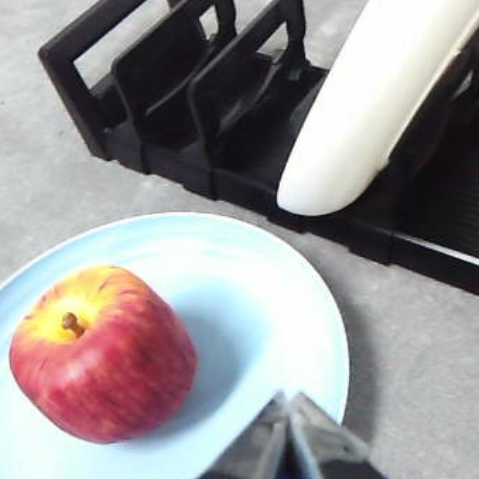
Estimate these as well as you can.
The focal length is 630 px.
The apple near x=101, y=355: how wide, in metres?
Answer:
0.074 m
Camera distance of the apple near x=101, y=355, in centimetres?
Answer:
24.3 cm
